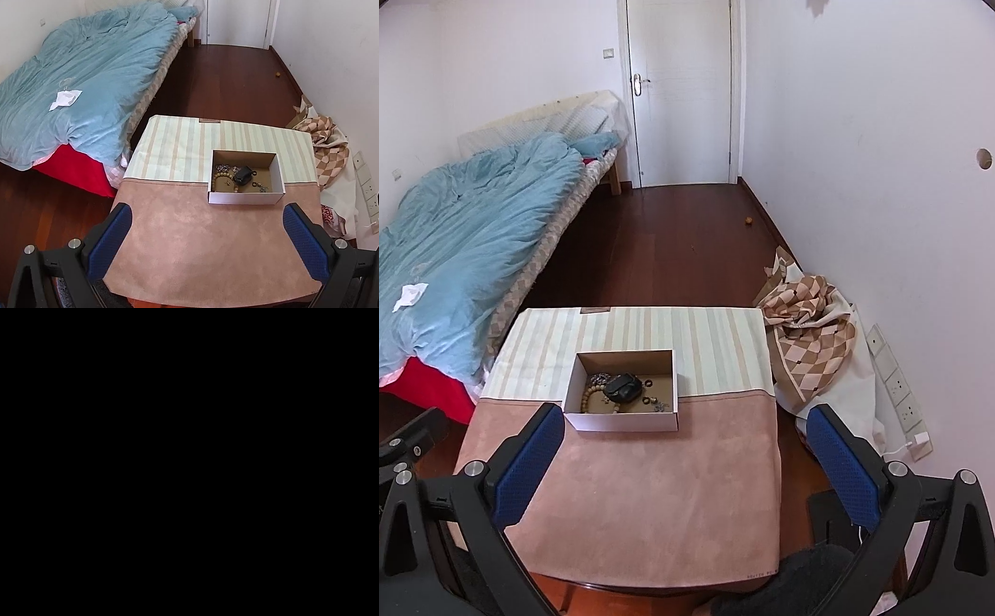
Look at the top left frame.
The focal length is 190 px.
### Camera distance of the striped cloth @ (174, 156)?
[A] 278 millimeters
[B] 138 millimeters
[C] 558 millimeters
[C] 558 millimeters

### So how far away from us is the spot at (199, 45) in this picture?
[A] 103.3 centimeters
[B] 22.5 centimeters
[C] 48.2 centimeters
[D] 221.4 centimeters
[D] 221.4 centimeters

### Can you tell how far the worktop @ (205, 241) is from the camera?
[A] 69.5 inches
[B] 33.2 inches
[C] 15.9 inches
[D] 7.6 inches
[C] 15.9 inches

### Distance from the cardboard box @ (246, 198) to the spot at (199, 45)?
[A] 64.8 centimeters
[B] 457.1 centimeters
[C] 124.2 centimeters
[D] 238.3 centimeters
[D] 238.3 centimeters

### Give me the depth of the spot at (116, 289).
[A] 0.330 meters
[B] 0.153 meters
[A] 0.330 meters

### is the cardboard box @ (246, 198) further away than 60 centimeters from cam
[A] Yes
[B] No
[B] No

